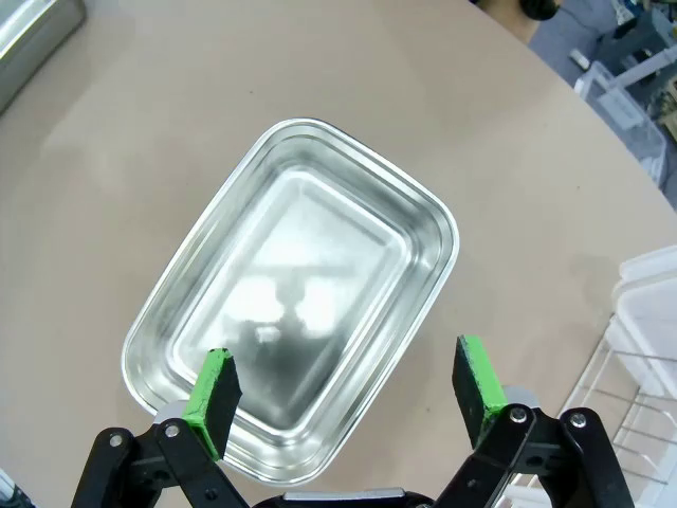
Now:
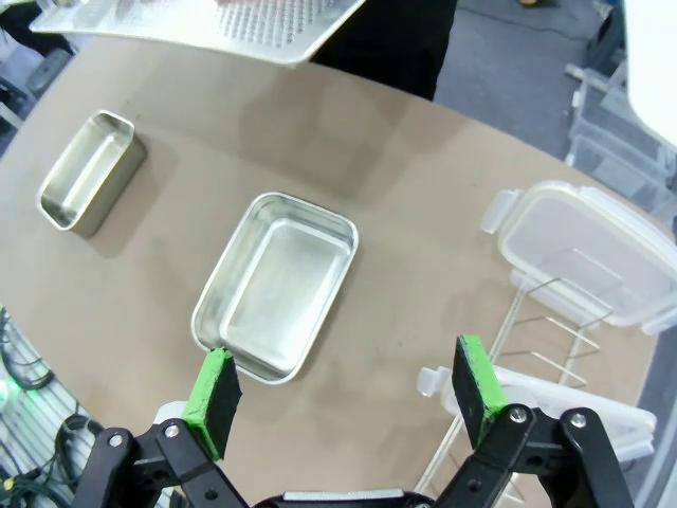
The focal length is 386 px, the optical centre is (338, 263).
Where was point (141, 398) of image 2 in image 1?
[39, 431]
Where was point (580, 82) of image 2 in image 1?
[583, 70]
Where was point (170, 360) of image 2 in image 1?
[82, 383]
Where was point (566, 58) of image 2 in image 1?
[574, 43]
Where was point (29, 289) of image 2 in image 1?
out of view
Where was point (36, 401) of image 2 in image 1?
out of view
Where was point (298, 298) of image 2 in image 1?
[314, 315]
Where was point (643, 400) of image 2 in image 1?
hidden
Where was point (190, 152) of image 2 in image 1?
[154, 25]
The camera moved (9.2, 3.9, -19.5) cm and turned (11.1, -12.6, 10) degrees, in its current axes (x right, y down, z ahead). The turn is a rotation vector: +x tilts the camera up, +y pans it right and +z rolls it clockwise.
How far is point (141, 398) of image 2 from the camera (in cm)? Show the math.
In image 1: (39, 431)
Lens distortion: too large to triangulate
Depth by eye ≈ 41.8 cm
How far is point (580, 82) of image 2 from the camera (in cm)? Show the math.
In image 1: (583, 70)
Lens distortion: too large to triangulate
Depth by eye ≈ 145.0 cm
